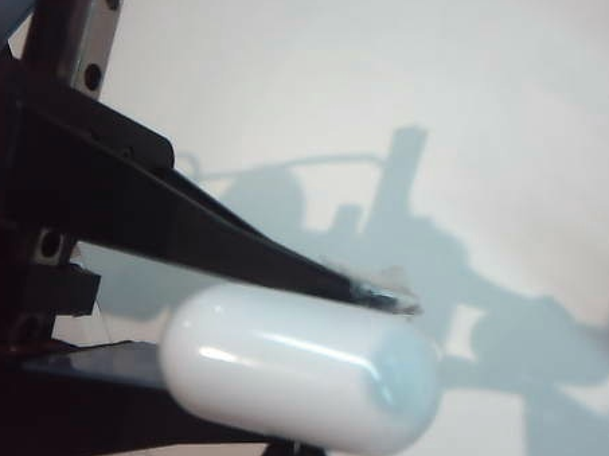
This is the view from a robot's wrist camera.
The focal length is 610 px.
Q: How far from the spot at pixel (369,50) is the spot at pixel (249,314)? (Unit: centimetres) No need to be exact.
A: 29
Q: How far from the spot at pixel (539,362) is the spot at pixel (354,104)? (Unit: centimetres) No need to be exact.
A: 18
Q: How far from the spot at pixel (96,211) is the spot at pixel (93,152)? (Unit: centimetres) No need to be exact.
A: 1
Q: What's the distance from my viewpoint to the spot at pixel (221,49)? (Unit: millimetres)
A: 449
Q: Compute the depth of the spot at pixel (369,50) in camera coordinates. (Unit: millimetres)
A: 360
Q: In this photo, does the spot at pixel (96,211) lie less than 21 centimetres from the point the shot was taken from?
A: yes
